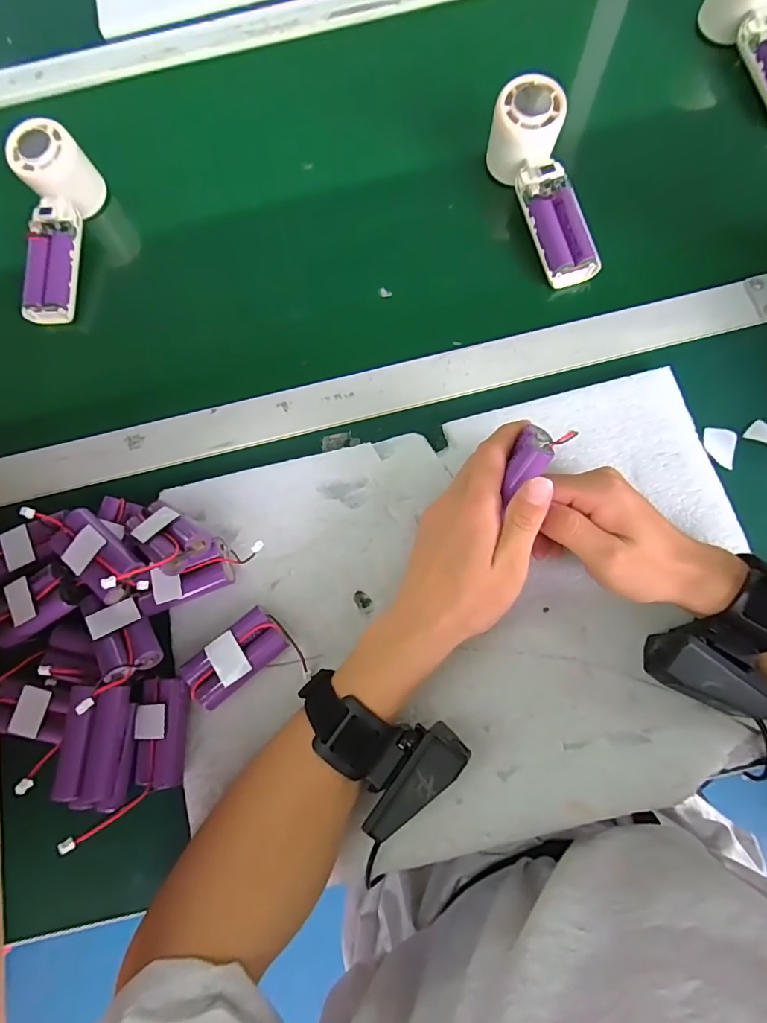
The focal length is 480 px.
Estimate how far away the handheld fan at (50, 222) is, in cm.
42.6
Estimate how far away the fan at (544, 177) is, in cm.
40.3
